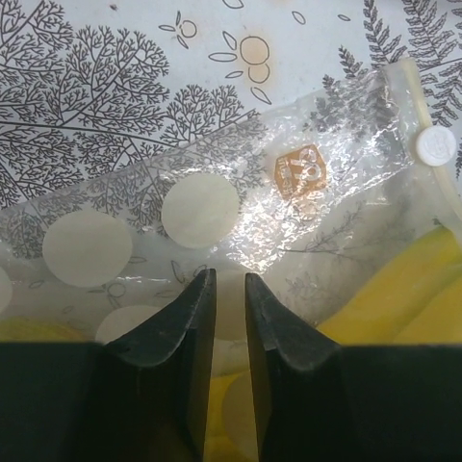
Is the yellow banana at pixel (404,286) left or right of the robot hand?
right
